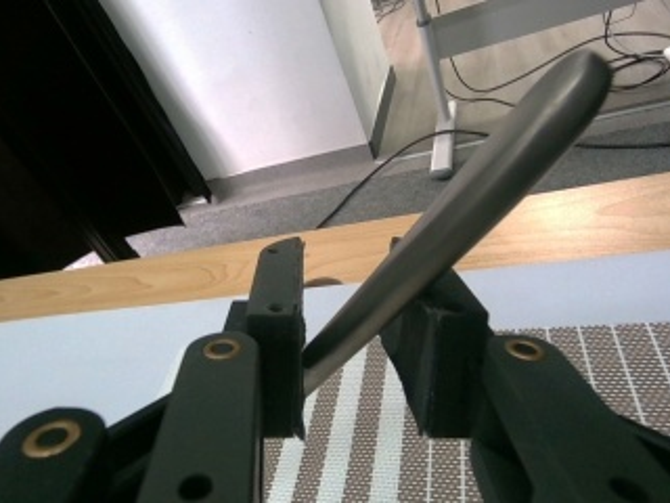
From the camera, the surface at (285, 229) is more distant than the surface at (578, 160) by 0.3 m.
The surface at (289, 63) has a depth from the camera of 1.6 m.
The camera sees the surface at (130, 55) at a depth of 1.7 m.
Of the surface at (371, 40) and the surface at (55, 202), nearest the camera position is the surface at (55, 202).
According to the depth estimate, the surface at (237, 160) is 1.9 m from the camera.
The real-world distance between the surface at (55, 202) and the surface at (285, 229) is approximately 0.8 m.
